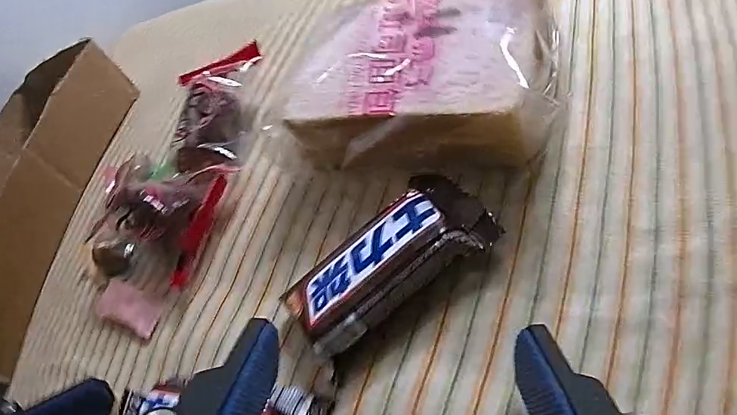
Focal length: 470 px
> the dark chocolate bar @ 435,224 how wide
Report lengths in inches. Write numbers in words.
one inch
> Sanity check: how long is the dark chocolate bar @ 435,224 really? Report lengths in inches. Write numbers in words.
three inches
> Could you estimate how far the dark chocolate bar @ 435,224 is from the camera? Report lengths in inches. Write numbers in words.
six inches
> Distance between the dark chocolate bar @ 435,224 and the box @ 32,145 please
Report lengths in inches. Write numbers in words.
ten inches
